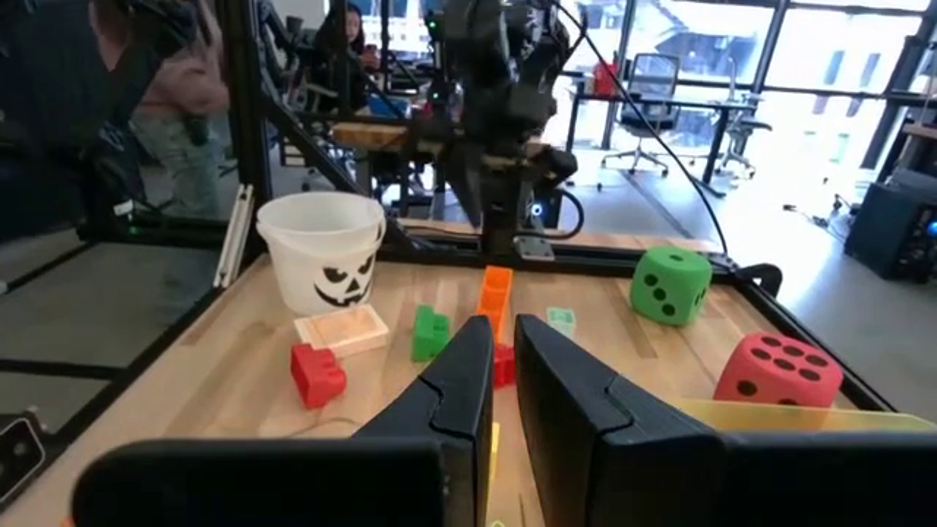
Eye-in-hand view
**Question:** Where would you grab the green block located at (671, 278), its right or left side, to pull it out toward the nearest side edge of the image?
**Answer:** right

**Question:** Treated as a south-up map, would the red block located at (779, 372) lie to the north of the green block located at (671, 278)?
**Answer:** yes

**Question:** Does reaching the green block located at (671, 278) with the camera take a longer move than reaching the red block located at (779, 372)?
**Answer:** yes

